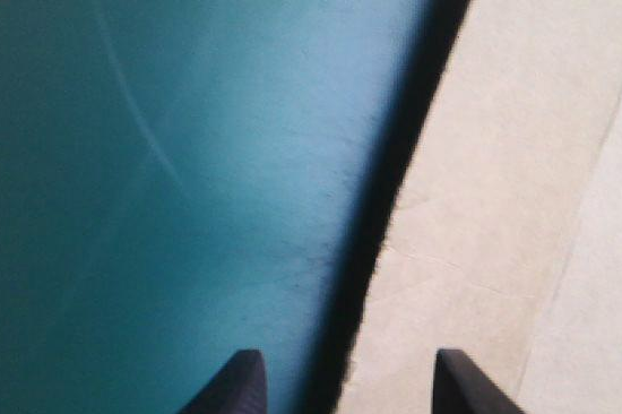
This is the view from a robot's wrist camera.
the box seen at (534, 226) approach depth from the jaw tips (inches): 5.7
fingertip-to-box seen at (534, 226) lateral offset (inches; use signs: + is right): +3.4
